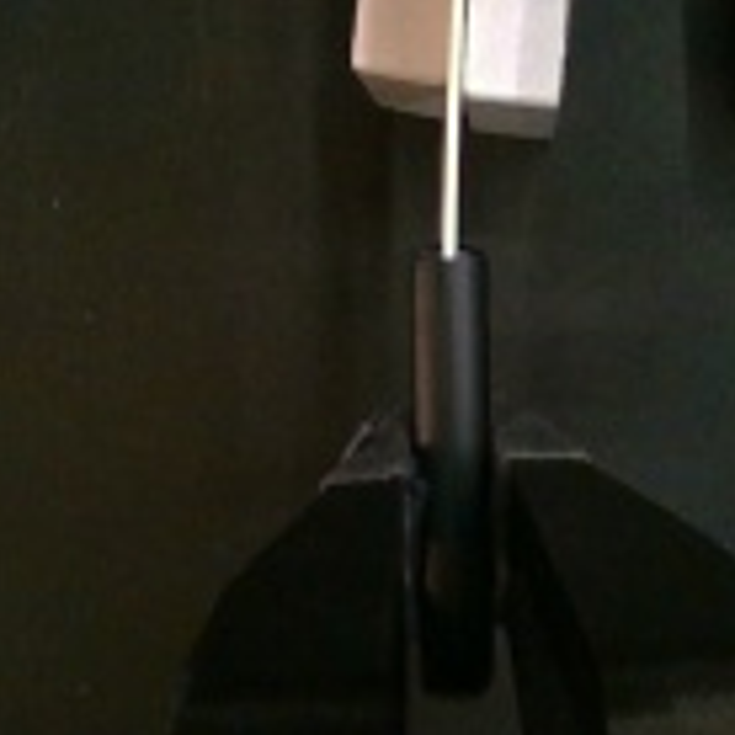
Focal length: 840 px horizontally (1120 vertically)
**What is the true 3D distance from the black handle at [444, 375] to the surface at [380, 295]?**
13.3 centimeters

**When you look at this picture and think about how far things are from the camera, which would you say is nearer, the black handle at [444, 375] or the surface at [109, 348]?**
the black handle at [444, 375]

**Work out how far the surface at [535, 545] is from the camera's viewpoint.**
9.6 centimeters

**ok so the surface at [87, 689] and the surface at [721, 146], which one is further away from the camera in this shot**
the surface at [87, 689]

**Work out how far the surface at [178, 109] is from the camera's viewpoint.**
26.1 centimeters

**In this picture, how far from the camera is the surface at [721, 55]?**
23.1 centimeters

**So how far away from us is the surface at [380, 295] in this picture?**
25.0 centimeters

